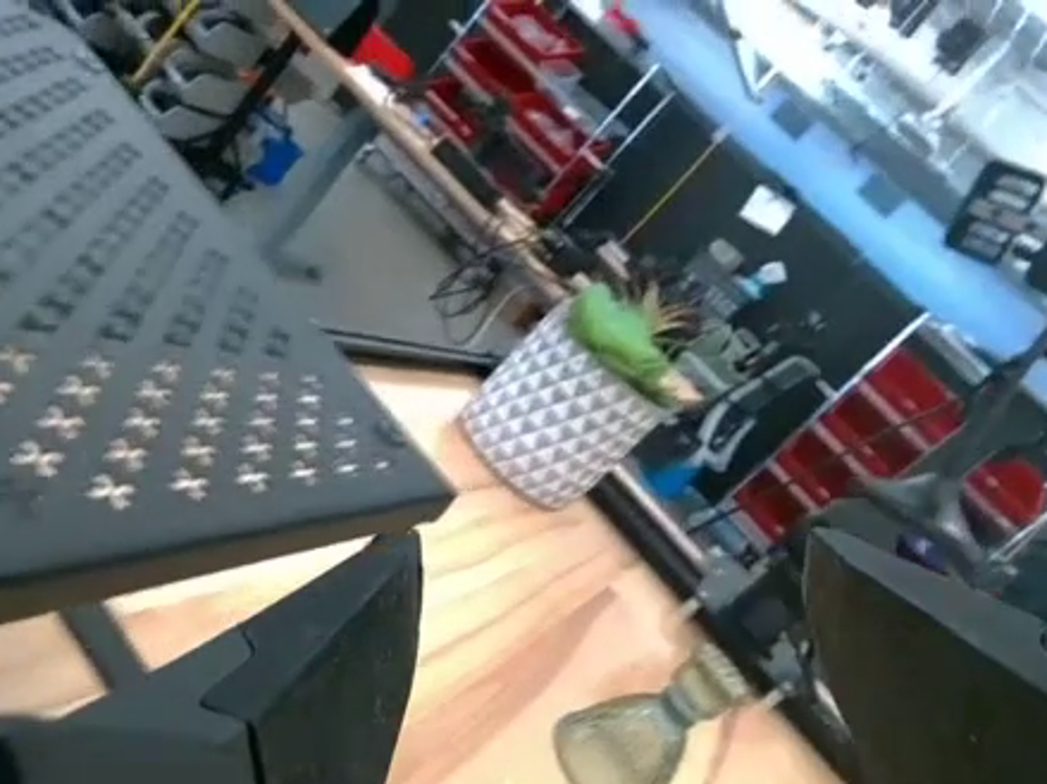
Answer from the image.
Give me the depth of the white patterned pot at (556, 418). Measure in mm. 613 mm or so.
How far away does the mid-table black holder at (84, 427) sit from the point where this was shot, in mm? Maybe 130 mm.
Let's figure out how wide the white patterned pot at (556, 418) is. Measure in mm. Just about 122 mm.
